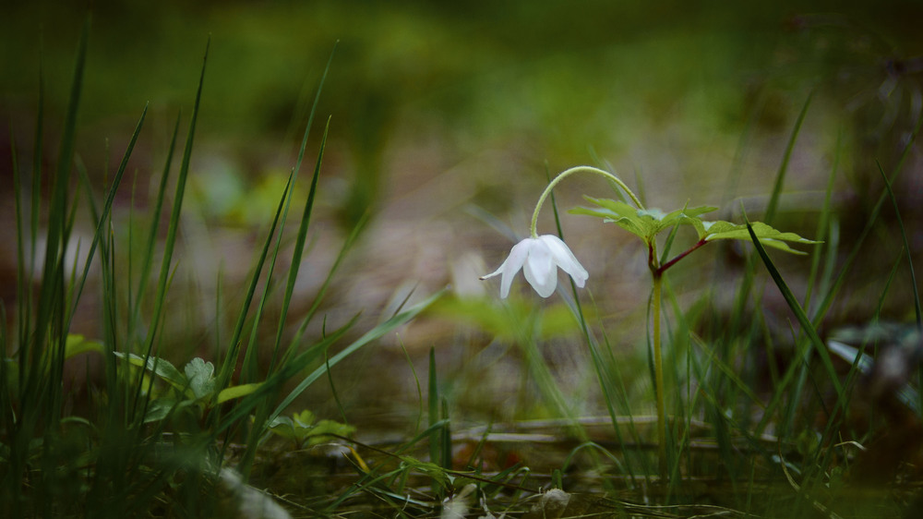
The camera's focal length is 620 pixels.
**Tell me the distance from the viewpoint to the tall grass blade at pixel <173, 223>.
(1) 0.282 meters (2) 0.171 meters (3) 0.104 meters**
(2)

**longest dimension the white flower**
0.029 meters

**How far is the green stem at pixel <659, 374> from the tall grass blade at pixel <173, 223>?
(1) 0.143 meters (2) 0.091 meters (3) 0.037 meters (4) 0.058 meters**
(1)

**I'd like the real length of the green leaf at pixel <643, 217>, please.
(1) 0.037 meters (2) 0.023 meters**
(1)

